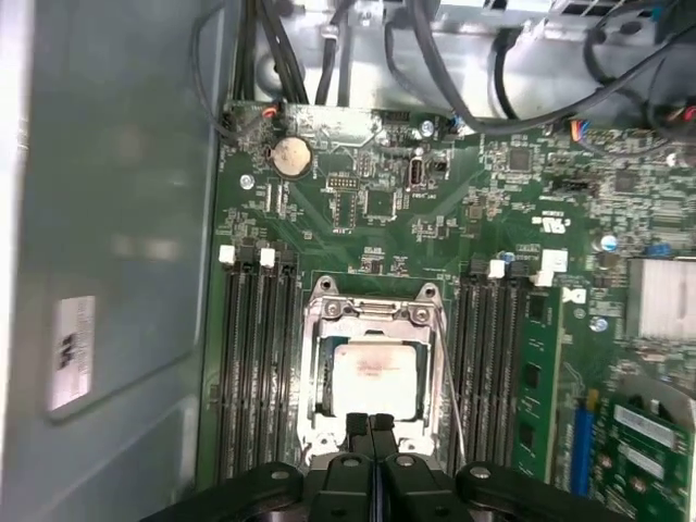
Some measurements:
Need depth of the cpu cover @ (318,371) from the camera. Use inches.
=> roughly 9.0 inches
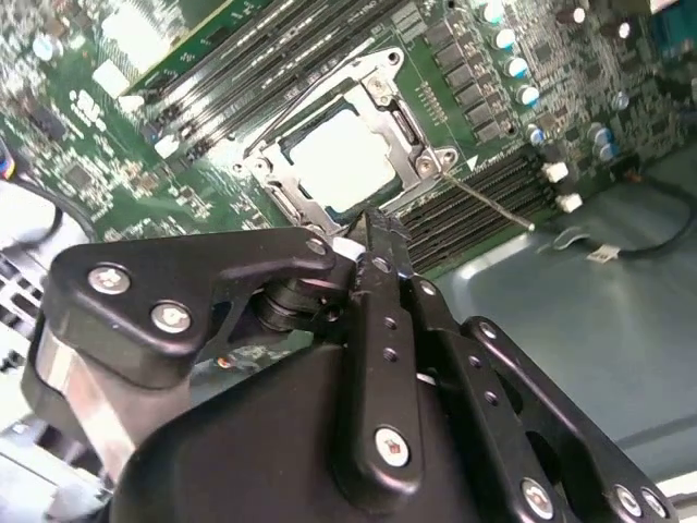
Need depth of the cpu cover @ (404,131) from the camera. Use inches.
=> roughly 8.3 inches
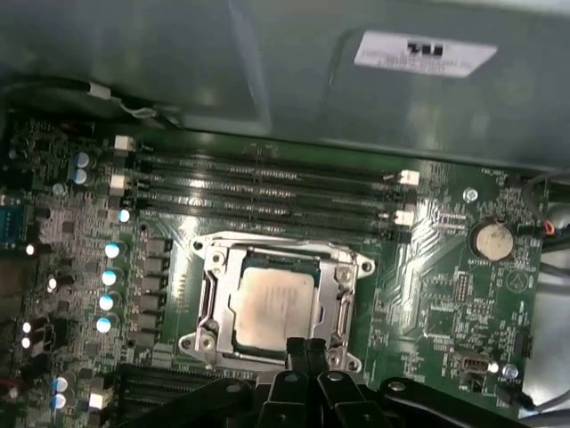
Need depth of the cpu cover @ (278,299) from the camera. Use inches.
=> roughly 7.4 inches
